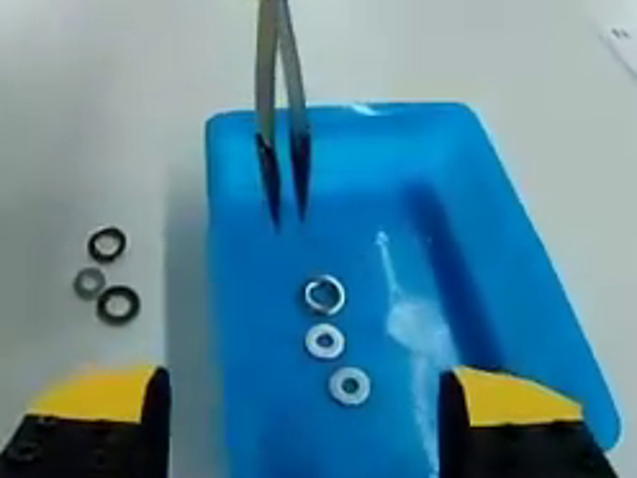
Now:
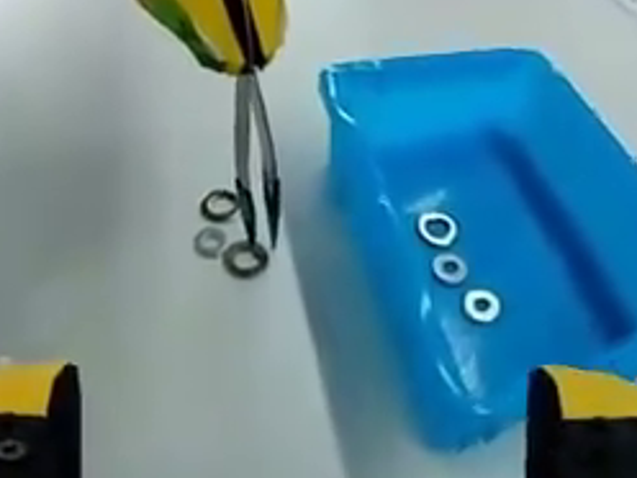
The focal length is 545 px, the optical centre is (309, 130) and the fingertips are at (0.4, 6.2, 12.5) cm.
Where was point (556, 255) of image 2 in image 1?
[451, 336]
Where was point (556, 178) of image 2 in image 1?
[467, 245]
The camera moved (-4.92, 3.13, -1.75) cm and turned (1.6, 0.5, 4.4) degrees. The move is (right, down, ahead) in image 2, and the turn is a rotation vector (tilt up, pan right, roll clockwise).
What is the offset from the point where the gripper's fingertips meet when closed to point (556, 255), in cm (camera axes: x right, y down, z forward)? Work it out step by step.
In image 1: (451, 336)
Lens distortion: too large to triangulate
Depth ≈ 23.1 cm
Right of the camera ≈ 11.5 cm
Down from the camera ≈ 5.9 cm
Offset = (right, down, depth) - fingertips = (11.5, 5.9, 23.1) - (0.4, 6.2, 12.5) = (11.1, -0.3, 10.6) cm
Between the fingers? no
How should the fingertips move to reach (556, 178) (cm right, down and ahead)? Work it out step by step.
In image 1: (467, 245)
Lens distortion: too large to triangulate
Depth ≈ 25.4 cm
Right of the camera ≈ 12.4 cm
Down from the camera ≈ 2.4 cm
Offset = (right, down, depth) - fingertips = (12.4, 2.4, 25.4) - (0.4, 6.2, 12.5) = (12.0, -3.8, 12.9) cm
Between the fingers? no
